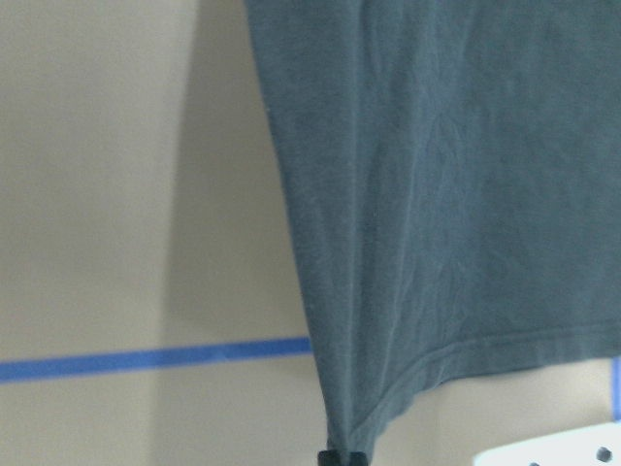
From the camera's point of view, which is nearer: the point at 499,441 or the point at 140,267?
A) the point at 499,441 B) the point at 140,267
B
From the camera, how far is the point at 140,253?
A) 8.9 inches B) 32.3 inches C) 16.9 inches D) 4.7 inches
A
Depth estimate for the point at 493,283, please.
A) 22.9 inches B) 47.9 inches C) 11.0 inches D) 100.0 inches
C
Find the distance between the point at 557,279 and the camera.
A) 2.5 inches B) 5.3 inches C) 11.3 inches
C
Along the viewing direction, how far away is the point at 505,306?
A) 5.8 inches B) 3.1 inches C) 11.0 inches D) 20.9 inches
C
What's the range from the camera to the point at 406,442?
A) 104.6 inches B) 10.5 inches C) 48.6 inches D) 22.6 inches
B
